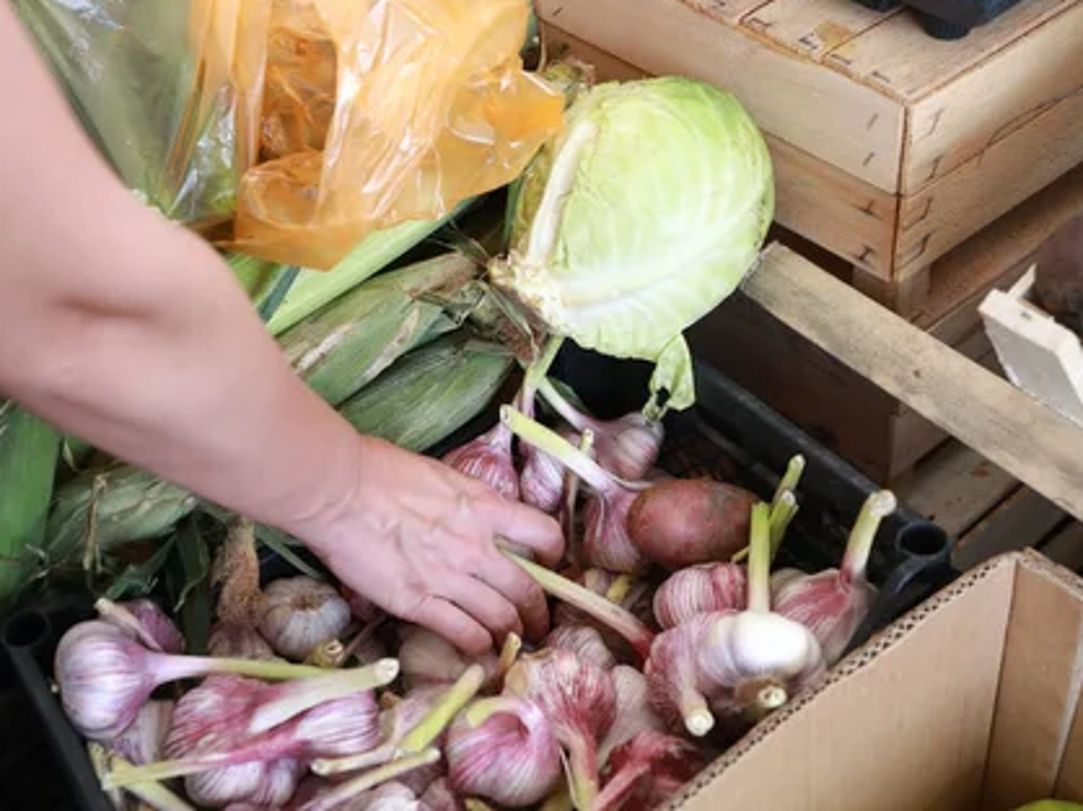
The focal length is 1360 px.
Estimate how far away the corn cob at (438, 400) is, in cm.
120.0
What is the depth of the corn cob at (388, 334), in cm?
115.9
